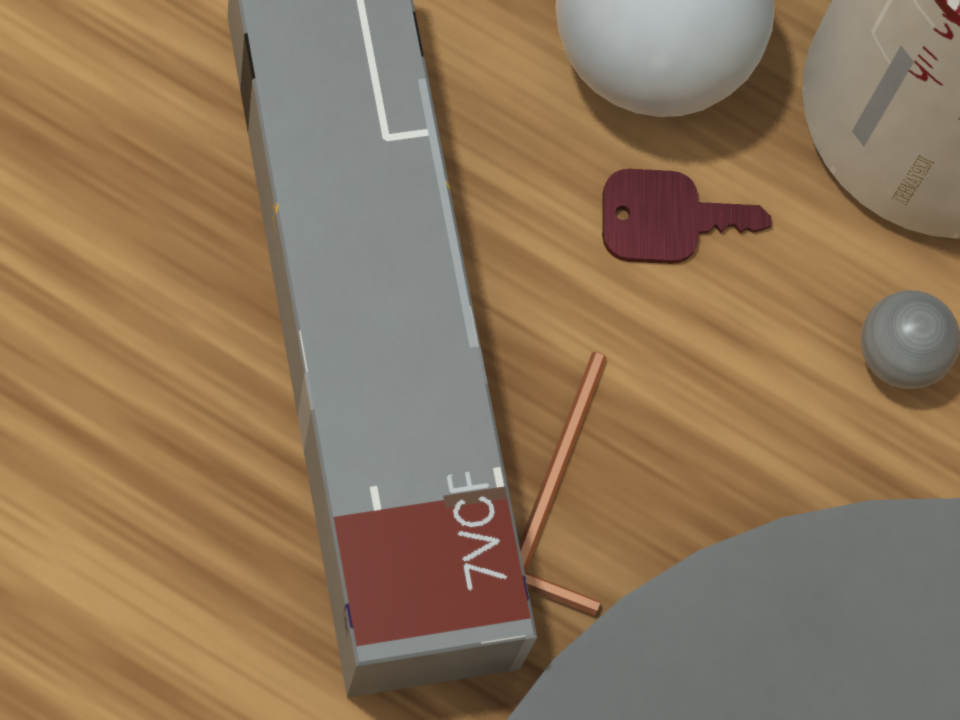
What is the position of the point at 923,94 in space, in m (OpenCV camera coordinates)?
(0.107, -0.064, 0.747)

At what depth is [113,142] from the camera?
2.644 ft

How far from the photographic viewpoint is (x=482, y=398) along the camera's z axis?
75.5cm

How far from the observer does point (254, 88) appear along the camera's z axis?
0.774 m

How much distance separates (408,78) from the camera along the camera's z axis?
2.555 ft

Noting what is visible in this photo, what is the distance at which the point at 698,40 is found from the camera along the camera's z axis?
0.778 m

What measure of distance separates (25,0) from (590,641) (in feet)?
0.748

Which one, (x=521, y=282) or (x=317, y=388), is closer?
(x=317, y=388)

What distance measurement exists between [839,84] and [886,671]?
0.149 m

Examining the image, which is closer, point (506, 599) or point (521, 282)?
point (506, 599)

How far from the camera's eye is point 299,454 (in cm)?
78.5

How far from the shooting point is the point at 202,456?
2.567ft

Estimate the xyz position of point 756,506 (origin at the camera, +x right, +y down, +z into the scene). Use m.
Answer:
(0.071, 0.038, 0.793)

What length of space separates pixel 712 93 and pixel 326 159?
0.102 metres

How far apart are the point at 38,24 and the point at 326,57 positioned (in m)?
0.086

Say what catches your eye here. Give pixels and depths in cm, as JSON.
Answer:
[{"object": "ball", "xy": [910, 339], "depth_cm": 78.5}, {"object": "key", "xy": [665, 216], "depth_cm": 81.2}]

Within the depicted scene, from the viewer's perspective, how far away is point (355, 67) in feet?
2.553
